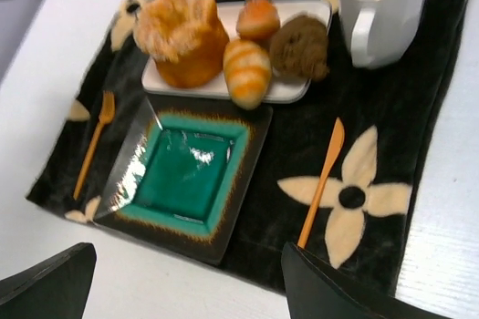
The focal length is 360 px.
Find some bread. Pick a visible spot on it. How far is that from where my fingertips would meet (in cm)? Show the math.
Where the fingertips would meet: pixel (187, 252), depth ≈ 14.9 cm
Bread: pixel (245, 60), depth ≈ 43.1 cm
Forward = object depth − fingertip depth = 43.1 − 14.9 = 28.2 cm
Right of the fingertips ≈ 5.8 cm
Down from the fingertips ≈ -20.0 cm
Distance = √(forward² + right² + down²) = √(28.2² + 5.8² + (-20.0)²) = 35.1 cm
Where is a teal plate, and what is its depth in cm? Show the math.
Location: (181, 174)
Edge pixels: (156, 245), (206, 100)
Apparent span = √((206 − 156)² + (245 − 100)²) = 153 px
Real span ≈ 20.7 cm
Distance from the camera = focal length × real span / apparent span = 360 × 20.7 / 153 = 48.7 cm
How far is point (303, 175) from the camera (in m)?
0.410
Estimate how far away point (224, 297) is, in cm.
41.8
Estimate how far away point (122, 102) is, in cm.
56.5
